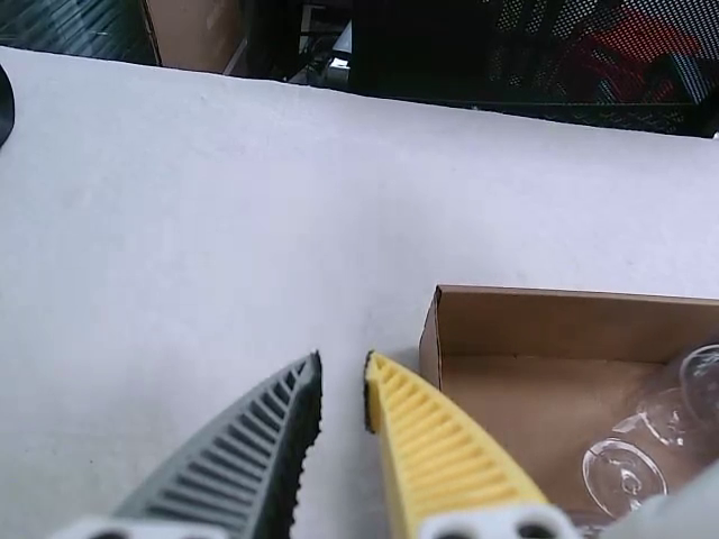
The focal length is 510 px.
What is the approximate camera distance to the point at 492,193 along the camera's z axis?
306 mm

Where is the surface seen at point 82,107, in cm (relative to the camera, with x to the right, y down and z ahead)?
(-15.8, -9.4, 30.0)

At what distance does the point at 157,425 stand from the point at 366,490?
0.300ft

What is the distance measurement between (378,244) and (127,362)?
0.137 m

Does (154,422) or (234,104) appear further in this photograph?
(234,104)

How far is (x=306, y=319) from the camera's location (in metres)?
0.248

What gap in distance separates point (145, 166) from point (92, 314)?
0.092 meters

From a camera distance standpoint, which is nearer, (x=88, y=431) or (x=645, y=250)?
(x=88, y=431)

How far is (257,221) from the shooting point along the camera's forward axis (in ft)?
0.899

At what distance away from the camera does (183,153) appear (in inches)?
11.51

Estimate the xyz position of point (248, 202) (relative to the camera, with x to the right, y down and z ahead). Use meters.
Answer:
(-0.057, -0.036, 0.280)

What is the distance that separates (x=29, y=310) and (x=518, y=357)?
0.229 m

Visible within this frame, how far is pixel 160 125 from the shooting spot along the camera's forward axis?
30.1 cm

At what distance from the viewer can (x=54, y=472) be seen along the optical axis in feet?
0.664

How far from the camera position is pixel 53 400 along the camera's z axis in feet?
0.711

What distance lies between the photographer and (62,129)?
0.951 ft

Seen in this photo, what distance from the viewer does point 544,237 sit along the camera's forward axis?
0.965ft

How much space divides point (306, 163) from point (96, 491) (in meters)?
0.193

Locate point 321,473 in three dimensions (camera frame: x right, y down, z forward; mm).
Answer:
(-13, 85, 212)

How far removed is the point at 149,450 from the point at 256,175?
0.154m

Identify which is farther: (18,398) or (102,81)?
(102,81)
